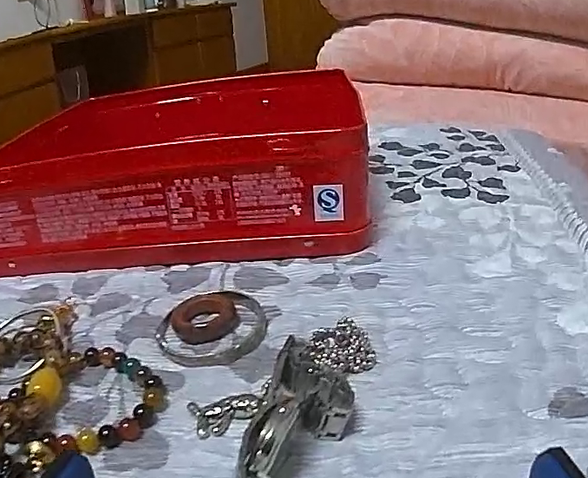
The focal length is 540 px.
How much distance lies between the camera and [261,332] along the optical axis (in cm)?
22.2

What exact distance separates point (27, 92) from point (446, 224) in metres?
1.826

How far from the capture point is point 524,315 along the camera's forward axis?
219mm

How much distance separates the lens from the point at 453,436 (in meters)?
0.161

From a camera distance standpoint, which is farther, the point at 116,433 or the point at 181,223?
the point at 181,223

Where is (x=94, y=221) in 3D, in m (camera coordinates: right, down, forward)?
(-0.110, -0.012, 0.281)

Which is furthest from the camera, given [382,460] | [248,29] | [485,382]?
[248,29]

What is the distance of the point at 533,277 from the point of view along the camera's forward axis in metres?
0.247

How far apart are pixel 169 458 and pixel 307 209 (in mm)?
150

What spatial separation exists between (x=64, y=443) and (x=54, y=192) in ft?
0.508

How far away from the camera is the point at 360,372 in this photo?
0.196m

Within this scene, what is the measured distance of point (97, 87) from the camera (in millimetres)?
2248

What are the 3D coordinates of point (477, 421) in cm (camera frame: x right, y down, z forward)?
(6.2, 6.1, 16.6)

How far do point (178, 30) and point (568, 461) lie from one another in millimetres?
2678

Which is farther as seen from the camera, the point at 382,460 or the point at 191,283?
the point at 191,283

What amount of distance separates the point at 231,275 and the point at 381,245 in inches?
3.28

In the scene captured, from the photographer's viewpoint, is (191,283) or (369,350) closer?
(369,350)

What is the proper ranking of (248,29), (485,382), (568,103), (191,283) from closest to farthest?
1. (485,382)
2. (191,283)
3. (568,103)
4. (248,29)

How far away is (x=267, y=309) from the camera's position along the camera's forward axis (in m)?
0.242

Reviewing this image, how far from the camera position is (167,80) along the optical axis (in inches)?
96.08

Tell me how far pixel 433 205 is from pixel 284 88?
0.199 metres

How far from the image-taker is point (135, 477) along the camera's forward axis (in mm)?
156

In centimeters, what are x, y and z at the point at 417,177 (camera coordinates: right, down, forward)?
(9.0, -4.7, 38.6)
